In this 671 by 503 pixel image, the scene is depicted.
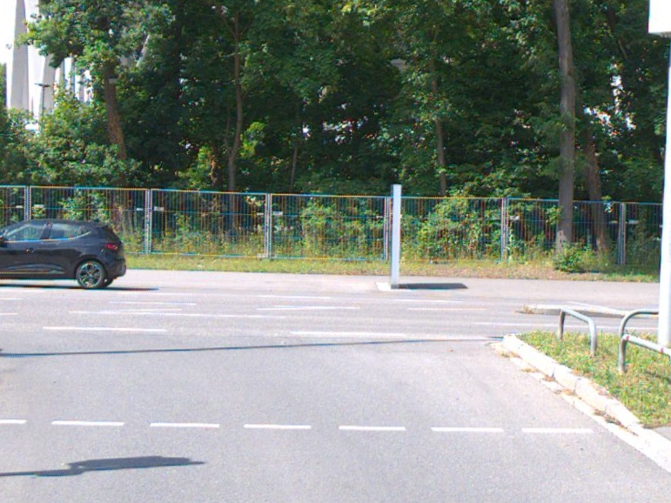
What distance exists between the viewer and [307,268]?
39.1 m

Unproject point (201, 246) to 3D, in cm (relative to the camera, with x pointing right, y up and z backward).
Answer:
(-403, 13, -4246)

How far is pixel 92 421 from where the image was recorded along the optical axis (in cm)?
1041

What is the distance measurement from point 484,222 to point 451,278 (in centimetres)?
602

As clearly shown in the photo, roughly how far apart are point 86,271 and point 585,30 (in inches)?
901

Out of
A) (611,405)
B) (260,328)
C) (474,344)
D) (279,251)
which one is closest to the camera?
(611,405)

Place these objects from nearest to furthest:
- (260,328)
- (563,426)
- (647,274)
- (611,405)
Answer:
(563,426) → (611,405) → (260,328) → (647,274)

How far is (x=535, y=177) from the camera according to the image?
4316 cm

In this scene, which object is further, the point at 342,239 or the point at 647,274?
the point at 342,239

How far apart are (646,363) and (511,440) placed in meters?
4.05

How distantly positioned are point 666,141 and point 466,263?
1169 centimetres

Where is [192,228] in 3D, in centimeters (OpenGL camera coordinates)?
(-436, 68, -4302)

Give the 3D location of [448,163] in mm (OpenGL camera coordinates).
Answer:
(3636, 2719, -45061)

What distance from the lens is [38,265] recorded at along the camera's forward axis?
30.5m

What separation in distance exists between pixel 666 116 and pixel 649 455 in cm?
3503

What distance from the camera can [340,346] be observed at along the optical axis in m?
15.9

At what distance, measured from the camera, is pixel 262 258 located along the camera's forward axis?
41276 millimetres

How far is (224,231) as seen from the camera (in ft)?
145

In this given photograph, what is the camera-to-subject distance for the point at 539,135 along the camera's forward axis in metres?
43.4

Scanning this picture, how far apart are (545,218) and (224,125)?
428 inches

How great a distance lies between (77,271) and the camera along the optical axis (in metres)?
30.4

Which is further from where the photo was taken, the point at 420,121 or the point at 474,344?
the point at 420,121

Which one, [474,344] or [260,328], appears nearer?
[474,344]
